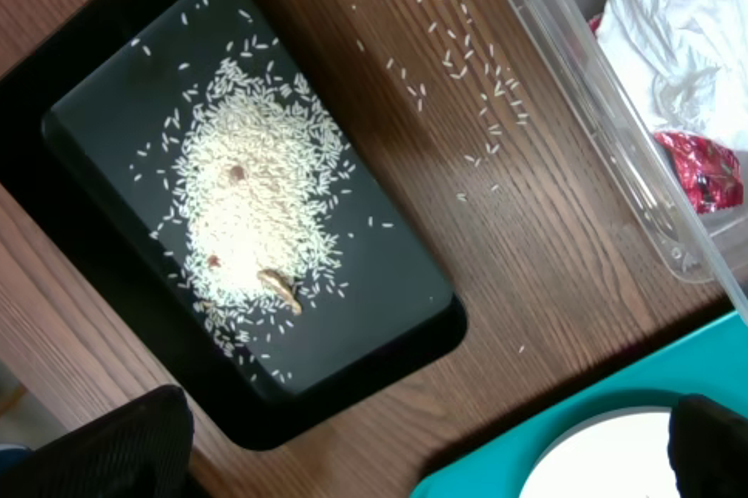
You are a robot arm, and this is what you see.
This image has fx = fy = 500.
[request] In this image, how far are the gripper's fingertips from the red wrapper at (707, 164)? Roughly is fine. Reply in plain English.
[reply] roughly 0.25 meters
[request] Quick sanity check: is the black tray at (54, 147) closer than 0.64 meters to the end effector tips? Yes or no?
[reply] yes
